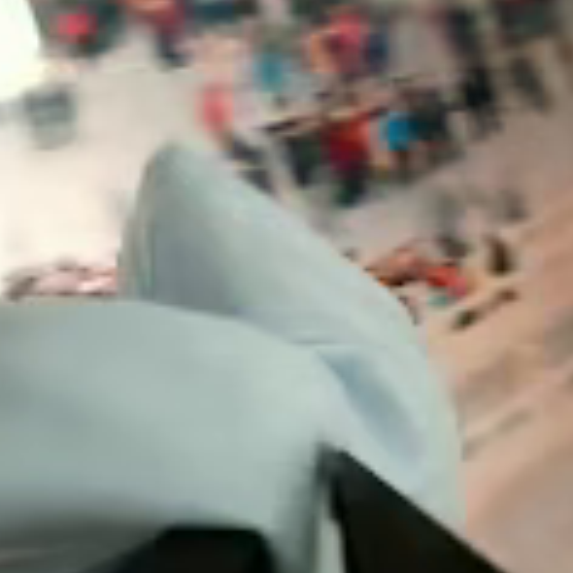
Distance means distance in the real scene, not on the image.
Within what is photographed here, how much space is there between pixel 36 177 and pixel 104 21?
2.87 inches

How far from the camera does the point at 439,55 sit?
550 millimetres

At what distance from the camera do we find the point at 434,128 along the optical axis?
541 millimetres

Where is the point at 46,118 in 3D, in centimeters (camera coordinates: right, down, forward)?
(-9.1, -6.4, 44.4)

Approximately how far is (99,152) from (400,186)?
14.3cm

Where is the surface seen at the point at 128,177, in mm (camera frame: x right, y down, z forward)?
(-62, -43, 456)

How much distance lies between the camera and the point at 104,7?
1.529 ft

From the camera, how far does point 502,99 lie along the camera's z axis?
1.855 feet

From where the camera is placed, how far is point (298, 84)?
19.93 inches

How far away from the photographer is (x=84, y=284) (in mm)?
436

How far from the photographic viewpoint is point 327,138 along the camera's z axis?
509 millimetres

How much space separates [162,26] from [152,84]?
0.085 feet

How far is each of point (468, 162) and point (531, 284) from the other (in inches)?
2.56

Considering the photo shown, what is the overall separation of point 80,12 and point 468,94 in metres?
0.192

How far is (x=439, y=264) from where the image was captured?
1.732ft

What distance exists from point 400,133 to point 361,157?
0.086 ft

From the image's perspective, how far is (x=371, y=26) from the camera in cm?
53.3

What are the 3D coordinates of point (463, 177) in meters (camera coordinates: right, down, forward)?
(0.082, -0.051, 0.544)
